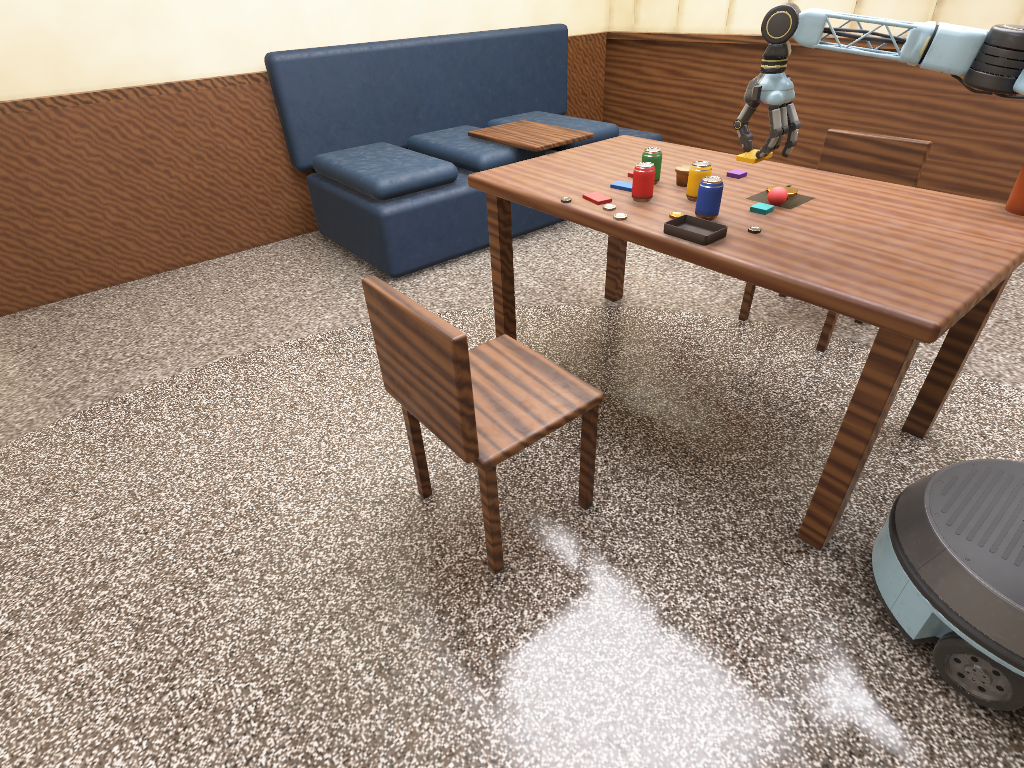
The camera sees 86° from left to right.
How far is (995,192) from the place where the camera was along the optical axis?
10.760 feet

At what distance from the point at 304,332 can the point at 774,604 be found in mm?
2313

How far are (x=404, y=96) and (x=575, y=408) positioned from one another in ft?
10.737

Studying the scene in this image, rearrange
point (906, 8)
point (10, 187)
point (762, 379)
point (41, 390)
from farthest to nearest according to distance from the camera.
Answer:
point (906, 8)
point (10, 187)
point (41, 390)
point (762, 379)

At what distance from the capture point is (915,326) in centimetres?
110.9

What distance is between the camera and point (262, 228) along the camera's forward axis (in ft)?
12.154

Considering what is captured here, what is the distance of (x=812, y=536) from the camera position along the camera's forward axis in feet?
5.189

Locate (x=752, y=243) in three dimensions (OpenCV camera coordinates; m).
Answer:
(0.628, -0.367, 1.445)

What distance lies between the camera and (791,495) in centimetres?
175.9

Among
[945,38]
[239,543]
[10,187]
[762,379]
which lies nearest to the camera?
[945,38]

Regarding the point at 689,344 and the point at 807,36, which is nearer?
the point at 807,36

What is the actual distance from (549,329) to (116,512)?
184.4 cm

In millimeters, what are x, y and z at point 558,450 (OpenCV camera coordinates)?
(166, 237, 1975)

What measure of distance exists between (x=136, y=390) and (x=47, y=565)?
93.1 centimetres

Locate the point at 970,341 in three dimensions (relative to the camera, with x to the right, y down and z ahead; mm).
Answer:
(1418, -131, 1710)

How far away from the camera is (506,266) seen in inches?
90.03

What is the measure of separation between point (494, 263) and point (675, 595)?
1.432 metres

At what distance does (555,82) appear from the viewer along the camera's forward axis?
457.2 centimetres

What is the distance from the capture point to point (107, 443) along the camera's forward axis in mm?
2114

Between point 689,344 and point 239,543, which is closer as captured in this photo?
point 239,543

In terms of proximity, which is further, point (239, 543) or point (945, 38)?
point (239, 543)

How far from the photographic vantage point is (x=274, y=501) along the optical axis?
183.3 centimetres

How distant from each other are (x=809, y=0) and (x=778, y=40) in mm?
3244
